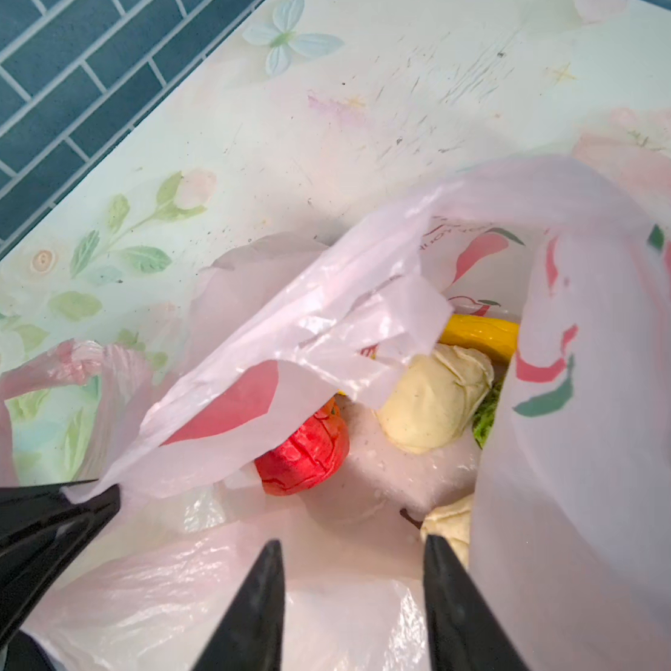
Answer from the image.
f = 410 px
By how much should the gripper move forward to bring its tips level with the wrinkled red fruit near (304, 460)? 0.127 m
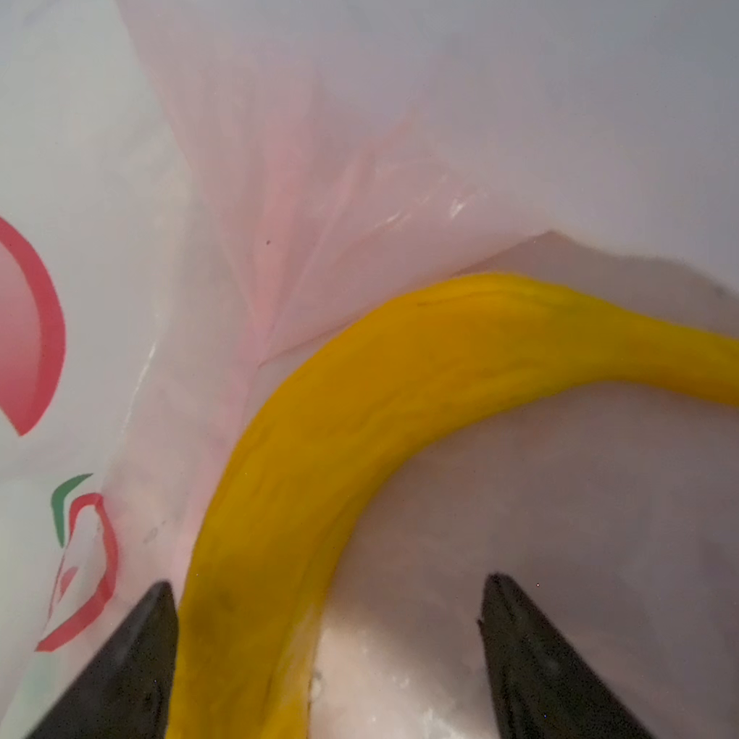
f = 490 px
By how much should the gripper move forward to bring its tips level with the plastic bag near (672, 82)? 0.044 m
